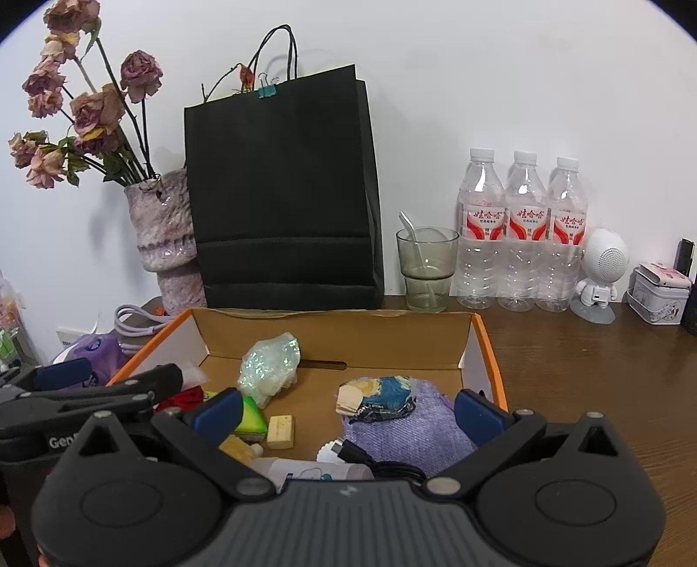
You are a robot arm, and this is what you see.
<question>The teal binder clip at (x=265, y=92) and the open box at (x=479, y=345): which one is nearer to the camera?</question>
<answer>open box</answer>
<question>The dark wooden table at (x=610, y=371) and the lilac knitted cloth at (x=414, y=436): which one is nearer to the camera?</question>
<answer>lilac knitted cloth</answer>
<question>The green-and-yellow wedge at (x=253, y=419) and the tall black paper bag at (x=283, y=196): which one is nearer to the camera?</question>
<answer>green-and-yellow wedge</answer>
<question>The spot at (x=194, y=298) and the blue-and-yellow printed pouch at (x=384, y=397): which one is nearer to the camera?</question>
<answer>blue-and-yellow printed pouch at (x=384, y=397)</answer>
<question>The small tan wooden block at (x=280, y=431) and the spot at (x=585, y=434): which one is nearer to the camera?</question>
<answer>spot at (x=585, y=434)</answer>
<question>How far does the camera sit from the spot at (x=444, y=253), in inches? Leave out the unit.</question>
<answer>16.0</answer>
